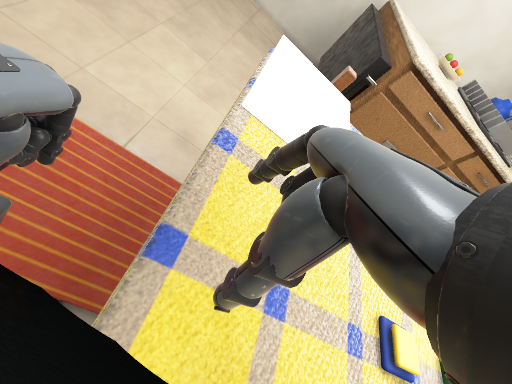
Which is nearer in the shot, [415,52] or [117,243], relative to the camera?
[117,243]

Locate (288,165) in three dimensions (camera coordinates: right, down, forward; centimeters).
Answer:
(2.3, -1.9, 15.9)

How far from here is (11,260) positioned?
0.69 meters

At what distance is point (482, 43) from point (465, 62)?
0.18 meters

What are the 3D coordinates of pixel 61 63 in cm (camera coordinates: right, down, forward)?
(-88.2, -58.2, 102.3)

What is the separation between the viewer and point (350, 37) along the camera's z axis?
207.2cm

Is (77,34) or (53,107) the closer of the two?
(53,107)

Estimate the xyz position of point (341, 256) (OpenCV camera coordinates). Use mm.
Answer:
(155, 117, 410)

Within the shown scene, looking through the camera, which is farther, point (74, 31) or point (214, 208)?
point (74, 31)

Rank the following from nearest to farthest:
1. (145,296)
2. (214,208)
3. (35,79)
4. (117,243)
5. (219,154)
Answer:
(35,79) < (145,296) < (214,208) < (219,154) < (117,243)

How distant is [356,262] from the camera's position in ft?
1.41

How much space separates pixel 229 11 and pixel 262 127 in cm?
230.5

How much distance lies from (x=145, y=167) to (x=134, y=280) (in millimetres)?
930

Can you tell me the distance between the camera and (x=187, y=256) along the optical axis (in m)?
0.25

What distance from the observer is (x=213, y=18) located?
1899 mm

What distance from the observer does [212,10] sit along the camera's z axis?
1940mm

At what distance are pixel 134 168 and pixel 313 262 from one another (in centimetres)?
108.2

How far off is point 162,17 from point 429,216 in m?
2.02

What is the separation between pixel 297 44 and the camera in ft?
8.91

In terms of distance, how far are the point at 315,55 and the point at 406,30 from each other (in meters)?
1.45

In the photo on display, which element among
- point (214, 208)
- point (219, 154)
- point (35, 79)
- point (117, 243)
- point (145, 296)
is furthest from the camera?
point (117, 243)

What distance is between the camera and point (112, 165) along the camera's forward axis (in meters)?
0.96

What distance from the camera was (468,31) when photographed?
2.24 metres
